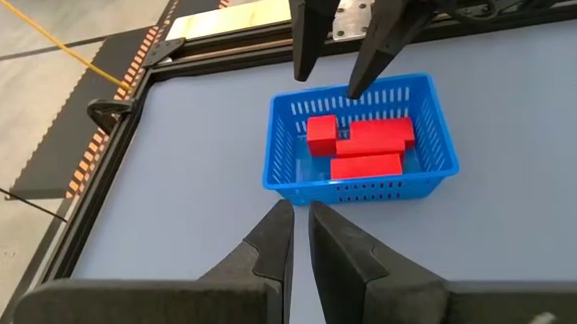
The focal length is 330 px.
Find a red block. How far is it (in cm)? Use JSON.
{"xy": [322, 124], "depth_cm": 32.9}
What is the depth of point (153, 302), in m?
0.035
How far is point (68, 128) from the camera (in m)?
2.052
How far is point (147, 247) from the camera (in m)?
0.346
